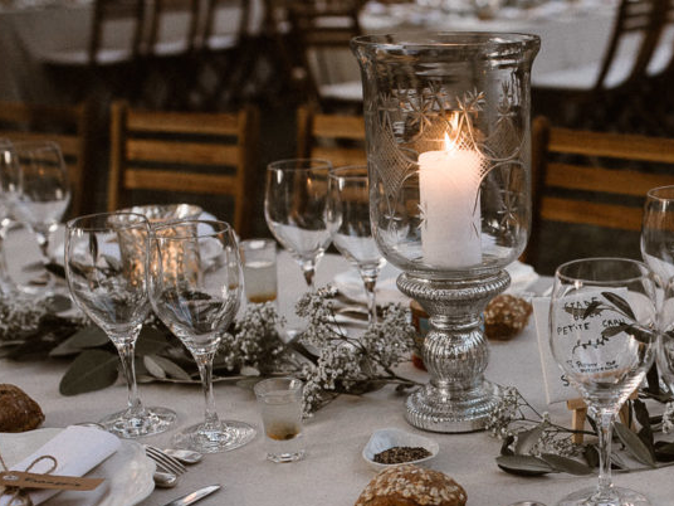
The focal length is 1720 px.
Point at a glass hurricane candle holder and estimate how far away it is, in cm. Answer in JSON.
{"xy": [449, 196], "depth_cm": 152.1}
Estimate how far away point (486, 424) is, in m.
1.558
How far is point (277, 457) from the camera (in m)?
1.492
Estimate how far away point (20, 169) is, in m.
2.047
